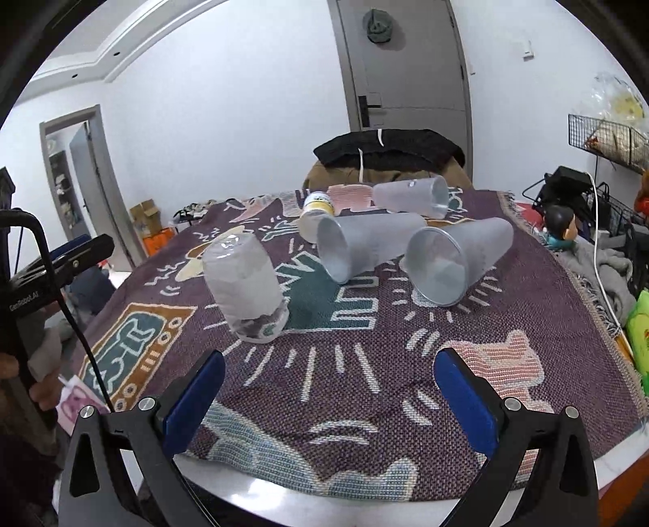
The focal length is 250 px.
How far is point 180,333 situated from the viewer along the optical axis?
28.4 cm

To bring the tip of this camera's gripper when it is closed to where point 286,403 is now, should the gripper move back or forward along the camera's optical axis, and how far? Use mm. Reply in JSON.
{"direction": "forward", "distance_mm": 63}

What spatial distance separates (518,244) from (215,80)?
2225mm

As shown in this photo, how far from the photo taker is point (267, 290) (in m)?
0.24

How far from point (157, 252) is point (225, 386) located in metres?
0.40

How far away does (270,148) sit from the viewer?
1719mm

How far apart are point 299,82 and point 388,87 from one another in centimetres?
63.3

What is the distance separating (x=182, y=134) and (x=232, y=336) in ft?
7.51

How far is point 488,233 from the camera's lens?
263mm

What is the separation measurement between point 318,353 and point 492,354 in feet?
0.56

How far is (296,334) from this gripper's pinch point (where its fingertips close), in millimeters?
138

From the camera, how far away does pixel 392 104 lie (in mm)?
1384

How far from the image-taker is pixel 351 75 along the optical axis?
1.29m

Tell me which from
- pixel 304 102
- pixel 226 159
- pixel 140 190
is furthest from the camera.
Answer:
pixel 140 190

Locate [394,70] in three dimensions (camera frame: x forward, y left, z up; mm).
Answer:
(1222, -457, 1423)

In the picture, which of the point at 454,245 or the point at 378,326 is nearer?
the point at 454,245

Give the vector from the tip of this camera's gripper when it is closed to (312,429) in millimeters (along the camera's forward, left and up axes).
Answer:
(42, 13, -82)

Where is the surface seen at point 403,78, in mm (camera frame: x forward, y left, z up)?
(1248, -517, 1374)

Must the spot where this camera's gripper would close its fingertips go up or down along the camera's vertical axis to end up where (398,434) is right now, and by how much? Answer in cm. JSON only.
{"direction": "down", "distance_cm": 8.1}

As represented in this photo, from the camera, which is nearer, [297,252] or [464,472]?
[464,472]

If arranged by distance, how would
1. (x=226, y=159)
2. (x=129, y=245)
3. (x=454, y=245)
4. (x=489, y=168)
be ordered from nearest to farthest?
(x=454, y=245), (x=489, y=168), (x=226, y=159), (x=129, y=245)

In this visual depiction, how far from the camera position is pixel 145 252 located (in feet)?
7.71

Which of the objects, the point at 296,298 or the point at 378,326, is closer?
the point at 378,326

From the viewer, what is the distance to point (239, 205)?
2.132ft

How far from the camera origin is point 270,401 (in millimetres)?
196

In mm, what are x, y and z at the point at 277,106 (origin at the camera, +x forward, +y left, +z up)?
(1509, 374, 1274)

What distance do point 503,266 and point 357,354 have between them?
0.25 m
